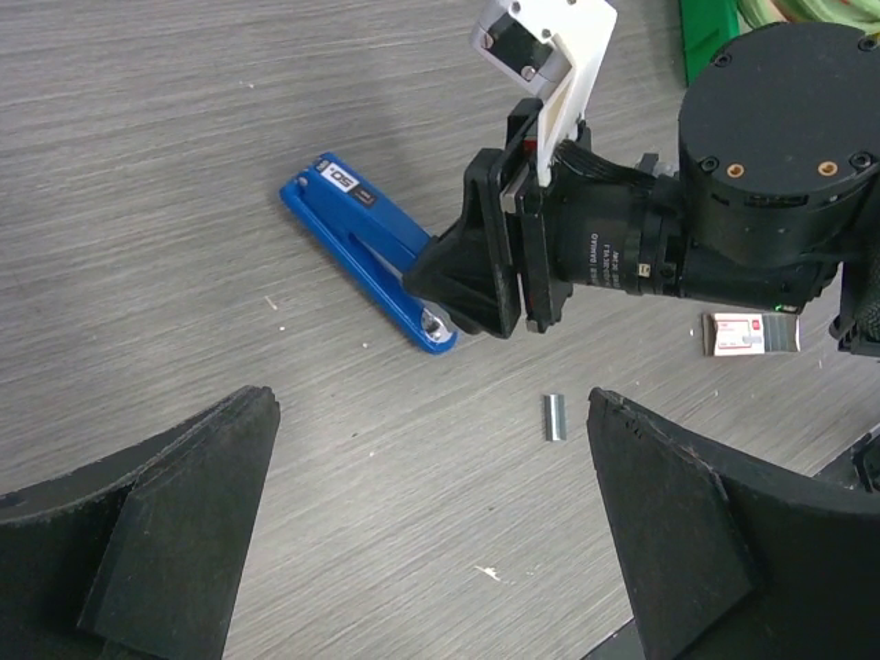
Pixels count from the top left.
Horizontally, the stapler is offset from the gripper to the left.
The forward distance from the fingertips along the tool axis to the stapler is 18.1 cm.
